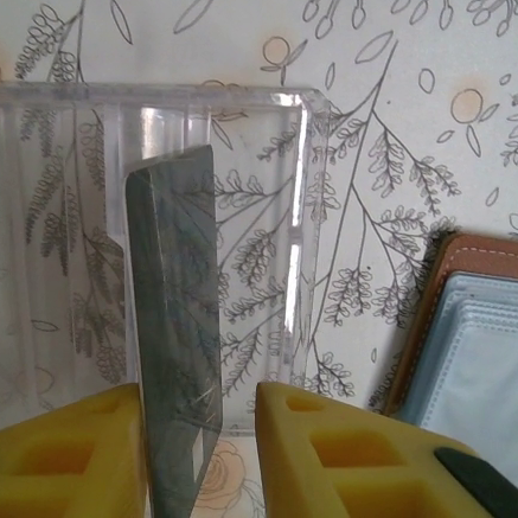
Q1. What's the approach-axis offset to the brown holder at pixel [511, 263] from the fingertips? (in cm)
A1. 4.7 centimeters

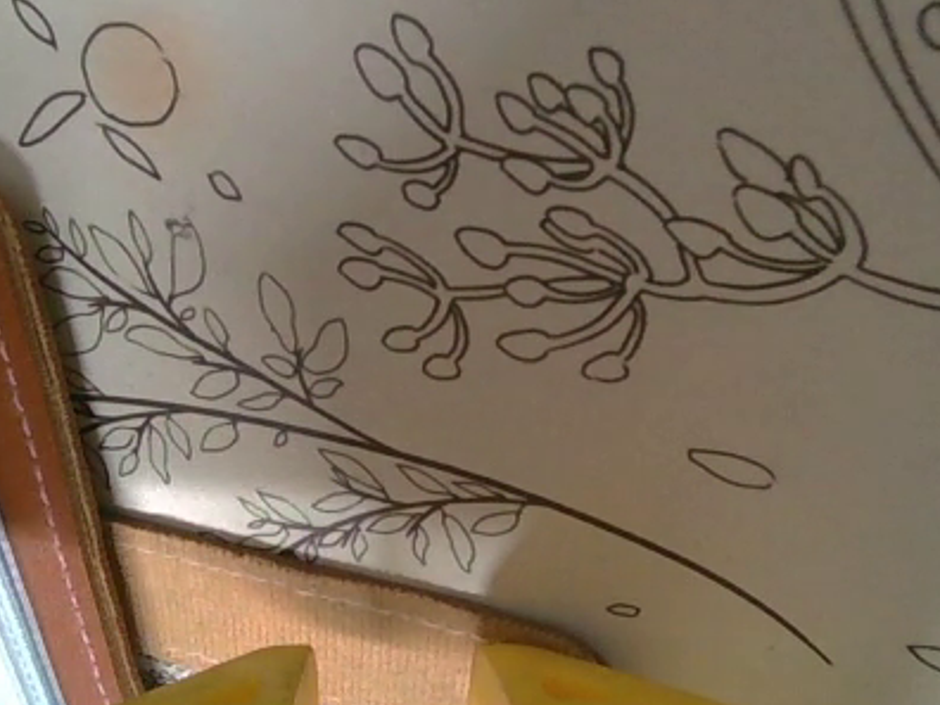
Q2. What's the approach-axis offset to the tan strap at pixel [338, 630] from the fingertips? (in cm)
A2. 0.9 centimeters

